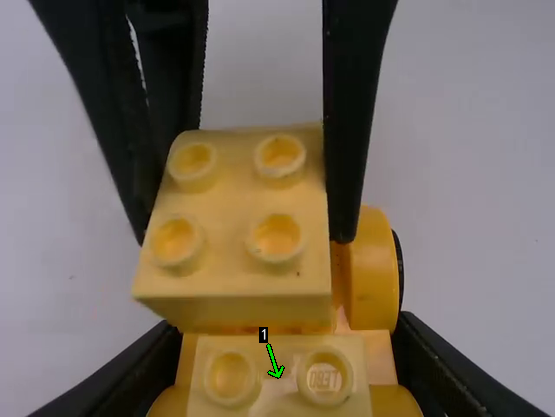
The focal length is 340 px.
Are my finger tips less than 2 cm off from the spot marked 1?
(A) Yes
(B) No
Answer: (B)
